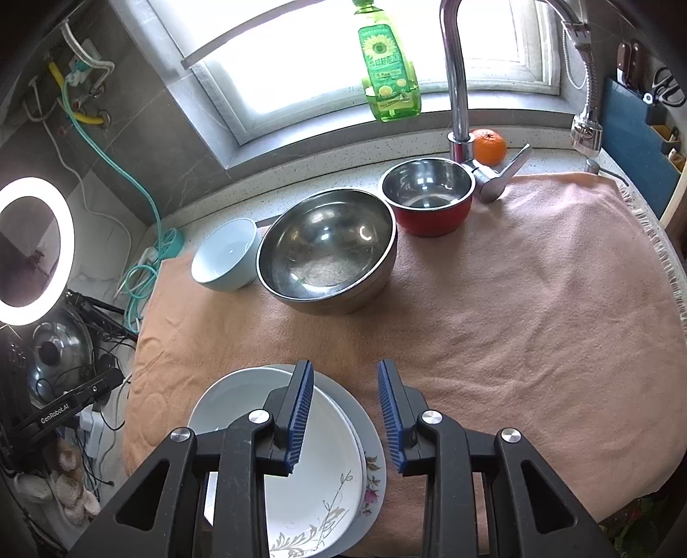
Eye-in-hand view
### Can you measure the plates at 317,485 to the orange at 488,145?
a: 50.9 centimeters b: 99.3 centimeters c: 193.5 centimeters
a

### Can you measure the point at 373,177 to the tap at 454,86?
a: 14.1 centimeters b: 8.1 centimeters c: 42.7 centimeters d: 24.5 centimeters
d

### Can you measure the point at 378,102 to the point at 530,169?
a: 8.9 centimeters b: 16.1 centimeters c: 4.9 centimeters d: 29.1 centimeters
d

